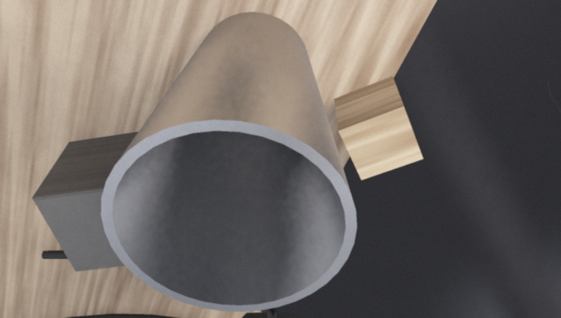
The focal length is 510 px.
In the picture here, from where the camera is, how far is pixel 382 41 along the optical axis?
215mm

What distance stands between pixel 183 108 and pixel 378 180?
15.1cm

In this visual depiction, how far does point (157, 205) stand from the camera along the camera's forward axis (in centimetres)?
16.3

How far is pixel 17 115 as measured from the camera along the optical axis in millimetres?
240

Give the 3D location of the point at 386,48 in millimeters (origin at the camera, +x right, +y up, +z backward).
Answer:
(45, 47, -217)

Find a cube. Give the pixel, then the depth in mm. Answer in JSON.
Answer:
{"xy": [376, 128], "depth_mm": 207}

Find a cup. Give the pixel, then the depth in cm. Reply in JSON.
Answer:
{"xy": [235, 186], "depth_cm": 19.4}

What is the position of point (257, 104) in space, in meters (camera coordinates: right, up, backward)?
(-0.006, 0.014, -0.128)

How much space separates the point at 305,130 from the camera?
12.7 centimetres

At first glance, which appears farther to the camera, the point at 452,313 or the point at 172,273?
the point at 452,313

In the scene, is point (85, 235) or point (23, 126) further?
point (23, 126)

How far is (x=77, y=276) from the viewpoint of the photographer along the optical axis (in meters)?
0.30

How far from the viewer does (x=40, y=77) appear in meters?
0.23

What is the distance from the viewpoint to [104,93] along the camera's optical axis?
232 millimetres

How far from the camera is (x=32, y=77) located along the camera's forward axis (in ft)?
0.75

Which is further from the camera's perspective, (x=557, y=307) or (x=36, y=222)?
(x=557, y=307)

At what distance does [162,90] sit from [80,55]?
3.8cm

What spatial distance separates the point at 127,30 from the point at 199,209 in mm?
88

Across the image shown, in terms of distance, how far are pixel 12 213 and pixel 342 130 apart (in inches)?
7.42
